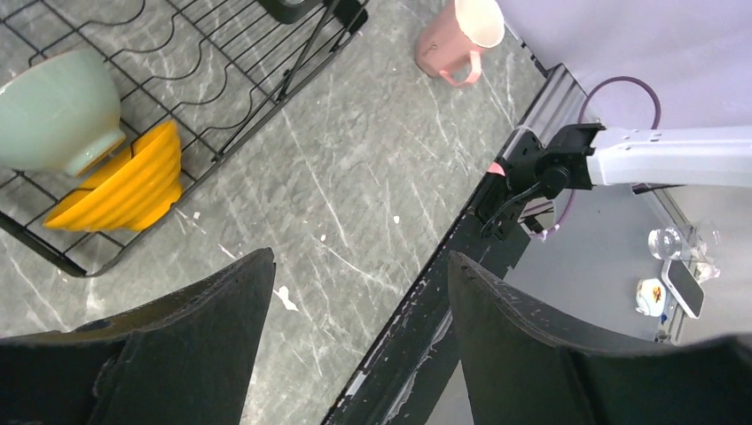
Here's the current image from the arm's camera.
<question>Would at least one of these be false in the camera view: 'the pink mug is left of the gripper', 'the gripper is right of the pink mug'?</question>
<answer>yes</answer>
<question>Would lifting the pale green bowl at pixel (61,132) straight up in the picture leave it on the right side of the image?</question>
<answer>no</answer>
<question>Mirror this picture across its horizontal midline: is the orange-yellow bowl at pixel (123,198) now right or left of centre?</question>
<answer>left</answer>
